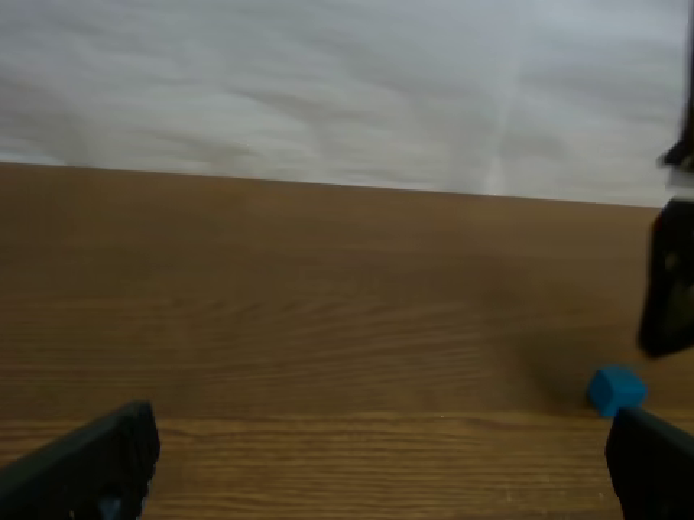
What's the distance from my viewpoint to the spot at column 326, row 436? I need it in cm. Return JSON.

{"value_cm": 30.1}

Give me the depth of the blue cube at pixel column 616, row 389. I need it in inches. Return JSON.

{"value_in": 12.7}

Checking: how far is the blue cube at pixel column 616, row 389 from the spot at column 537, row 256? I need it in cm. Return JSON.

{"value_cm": 22.5}

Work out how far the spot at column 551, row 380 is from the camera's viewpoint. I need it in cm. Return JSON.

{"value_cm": 35.9}

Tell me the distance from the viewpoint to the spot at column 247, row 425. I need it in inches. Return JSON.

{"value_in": 11.9}

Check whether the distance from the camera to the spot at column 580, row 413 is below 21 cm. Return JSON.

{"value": false}

